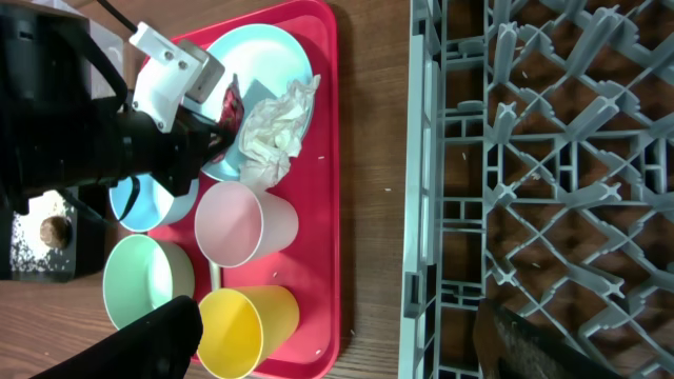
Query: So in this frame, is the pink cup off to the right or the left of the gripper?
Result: Left.
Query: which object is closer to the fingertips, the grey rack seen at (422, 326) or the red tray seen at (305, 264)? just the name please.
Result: The grey rack.
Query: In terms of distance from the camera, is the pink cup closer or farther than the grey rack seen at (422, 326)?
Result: Farther.
